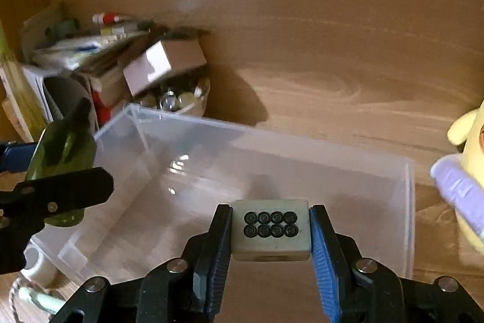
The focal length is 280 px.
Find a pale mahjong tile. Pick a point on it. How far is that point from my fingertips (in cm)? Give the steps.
Where the fingertips would meet: pixel (270, 221), depth ≈ 12.9 cm
Pale mahjong tile: pixel (270, 243), depth ≈ 10.8 cm
Forward = object depth − fingertip depth = 10.8 − 12.9 = -2.1 cm
Right of the fingertips ≈ 0.0 cm
Down from the fingertips ≈ 0.3 cm
Total distance = √(forward² + right² + down²) = √((-2.1)² + 0.0² + 0.3²) = 2.1 cm
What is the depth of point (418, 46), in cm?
23.0
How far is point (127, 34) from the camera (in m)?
0.27
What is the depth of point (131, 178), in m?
0.26
